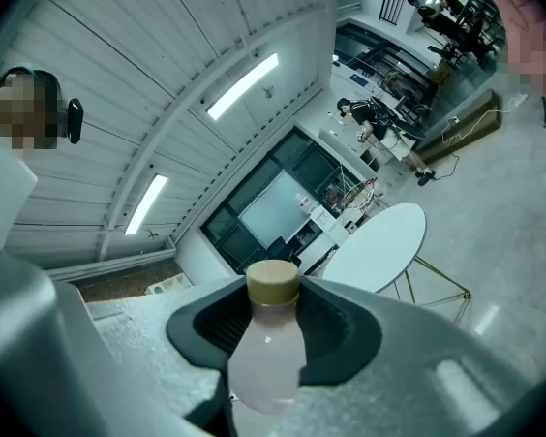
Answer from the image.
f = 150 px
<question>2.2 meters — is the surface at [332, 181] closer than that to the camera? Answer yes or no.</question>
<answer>No</answer>
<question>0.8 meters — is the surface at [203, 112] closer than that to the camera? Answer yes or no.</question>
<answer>No</answer>
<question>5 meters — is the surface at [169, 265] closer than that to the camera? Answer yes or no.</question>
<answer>Yes</answer>
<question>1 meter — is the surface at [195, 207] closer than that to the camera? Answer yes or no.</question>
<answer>No</answer>
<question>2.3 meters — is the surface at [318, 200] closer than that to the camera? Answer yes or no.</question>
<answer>No</answer>
